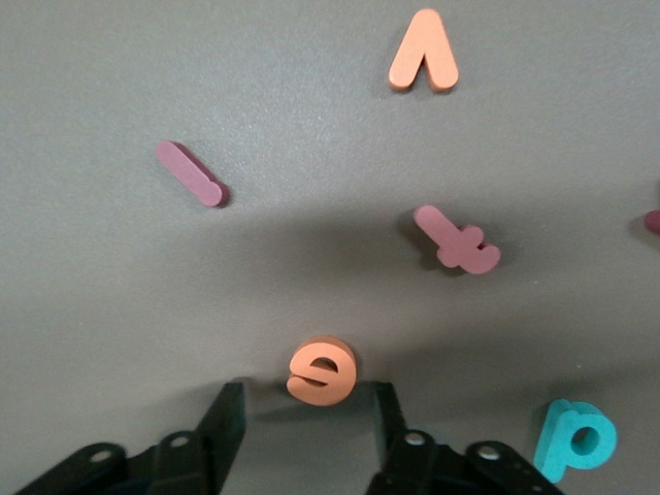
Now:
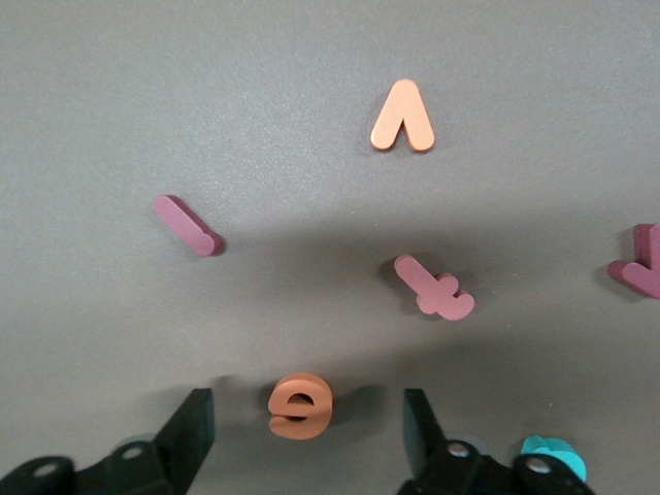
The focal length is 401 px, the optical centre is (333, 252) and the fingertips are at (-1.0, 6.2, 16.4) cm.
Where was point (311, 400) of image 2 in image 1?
[334, 365]
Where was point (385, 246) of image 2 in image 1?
[404, 197]
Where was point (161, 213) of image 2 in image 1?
[165, 161]
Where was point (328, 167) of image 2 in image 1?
[342, 110]
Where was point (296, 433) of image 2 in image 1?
[319, 399]
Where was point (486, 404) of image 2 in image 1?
[510, 367]
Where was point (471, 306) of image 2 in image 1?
[497, 259]
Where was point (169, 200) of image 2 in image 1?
[173, 146]
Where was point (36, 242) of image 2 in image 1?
[34, 195]
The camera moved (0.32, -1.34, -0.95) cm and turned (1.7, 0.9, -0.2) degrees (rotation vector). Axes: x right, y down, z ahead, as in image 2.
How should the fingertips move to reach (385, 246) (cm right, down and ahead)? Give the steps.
In image 1: (404, 197)
Lens distortion: small
Without the rotation = (404, 197) rotated by (-1.7, -0.9, 0.2) degrees = (397, 209)
Parallax in y = 209 - 246 = -37 px
Pixels from centre = 209 - 252 = -43 px
Depth = (focal length * move down - pixels from centre * move ahead) / parallax = (401 * (-1.34) - (-43) * (-0.95)) / (-37) = (-537.34 - 40.85) / (-37) = -578.19 / (-37) = 15.6 cm
Right of the camera = (x - centre x) * depth / focal length = (385 - 333) * 15.6 / 401 = 2.0 cm
Down from the camera = (y - centre y) * depth / focal length = (246 - 252) * 15.6 / 401 = -0.2 cm
From the fingertips = (right, down, depth) - fingertips = (2.0, -0.2, 15.6) - (-1.0, 6.2, 16.4) = (3.0, -6.4, -0.8) cm
Between the fingers? no
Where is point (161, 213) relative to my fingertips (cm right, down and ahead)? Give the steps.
In image 1: (165, 161)
Lens distortion: small
Without the rotation = (165, 161) rotated by (-1.7, -0.9, 0.2) degrees = (159, 172)
Parallax in y = 172 - 213 = -41 px
Pixels from centre = 172 - 252 = -80 px
Depth = (focal length * move down - pixels from centre * move ahead) / parallax = (401 * (-1.34) - (-80) * (-0.95)) / (-41) = (-537.34 - 76) / (-41) = -613.34 / (-41) = 15.0 cm
Right of the camera = (x - centre x) * depth / focal length = (161 - 333) * 15.0 / 401 = -6.4 cm
Down from the camera = (y - centre y) * depth / focal length = (213 - 252) * 15.0 / 401 = -1.5 cm
From the fingertips = (right, down, depth) - fingertips = (-6.4, -1.5, 15.0) - (-1.0, 6.2, 16.4) = (-5.4, -7.7, -1.4) cm
Between the fingers? no
